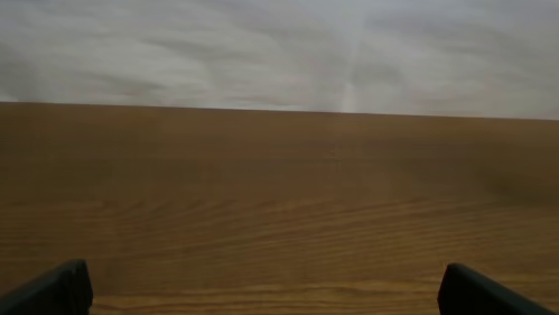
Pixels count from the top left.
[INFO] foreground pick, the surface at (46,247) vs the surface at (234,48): the surface at (46,247)
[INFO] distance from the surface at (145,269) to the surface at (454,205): 36.8 cm
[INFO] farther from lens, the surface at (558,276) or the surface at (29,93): the surface at (29,93)
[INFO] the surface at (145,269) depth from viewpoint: 31.4 cm
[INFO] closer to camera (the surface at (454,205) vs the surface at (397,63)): the surface at (454,205)
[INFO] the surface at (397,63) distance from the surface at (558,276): 40.5 cm
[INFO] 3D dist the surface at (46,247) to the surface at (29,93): 35.6 cm
